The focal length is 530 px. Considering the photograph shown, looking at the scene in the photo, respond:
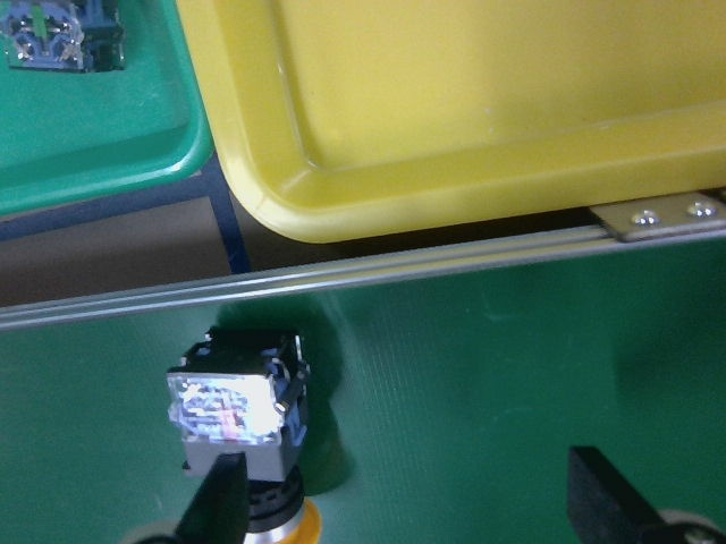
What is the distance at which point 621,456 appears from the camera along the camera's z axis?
0.543ft

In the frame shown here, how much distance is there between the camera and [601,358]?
0.157m

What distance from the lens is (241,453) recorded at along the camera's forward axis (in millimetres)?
143

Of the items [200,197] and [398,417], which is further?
[200,197]

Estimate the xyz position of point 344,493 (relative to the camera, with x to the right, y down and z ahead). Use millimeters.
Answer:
(-8, 81, 192)

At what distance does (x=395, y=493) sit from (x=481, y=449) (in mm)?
37

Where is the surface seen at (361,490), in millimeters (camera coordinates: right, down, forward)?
(-1, 79, 190)

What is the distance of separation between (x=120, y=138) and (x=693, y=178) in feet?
0.753

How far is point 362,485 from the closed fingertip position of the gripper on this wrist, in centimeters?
3.7

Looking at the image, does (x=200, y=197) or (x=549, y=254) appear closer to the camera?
(x=549, y=254)

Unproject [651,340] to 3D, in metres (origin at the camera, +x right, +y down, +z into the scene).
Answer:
(0.083, 0.020, 0.152)

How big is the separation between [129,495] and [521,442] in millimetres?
156

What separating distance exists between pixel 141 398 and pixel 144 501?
5.0 cm

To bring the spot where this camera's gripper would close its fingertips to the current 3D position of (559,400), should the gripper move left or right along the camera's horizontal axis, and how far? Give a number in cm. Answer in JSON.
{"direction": "right", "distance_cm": 4.8}

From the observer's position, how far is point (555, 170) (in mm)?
181

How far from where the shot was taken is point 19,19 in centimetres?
20.3

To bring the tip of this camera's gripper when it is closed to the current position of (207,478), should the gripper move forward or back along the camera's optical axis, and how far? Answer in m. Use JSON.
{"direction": "back", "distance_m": 0.031}

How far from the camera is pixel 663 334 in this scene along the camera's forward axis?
0.151 metres

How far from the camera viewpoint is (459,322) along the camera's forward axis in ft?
0.530

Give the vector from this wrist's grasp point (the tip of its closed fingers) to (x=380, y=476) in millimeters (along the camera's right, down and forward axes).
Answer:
(-6, 15, 26)

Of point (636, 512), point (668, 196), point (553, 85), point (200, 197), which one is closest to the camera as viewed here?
point (636, 512)

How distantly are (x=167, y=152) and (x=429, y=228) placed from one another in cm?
11.2

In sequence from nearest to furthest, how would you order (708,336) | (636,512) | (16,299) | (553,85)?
(636,512) → (708,336) → (553,85) → (16,299)

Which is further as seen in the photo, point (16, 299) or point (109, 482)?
point (16, 299)

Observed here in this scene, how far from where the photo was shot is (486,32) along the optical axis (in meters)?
0.196

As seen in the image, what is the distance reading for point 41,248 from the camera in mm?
269

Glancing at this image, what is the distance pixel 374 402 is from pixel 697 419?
0.098 meters
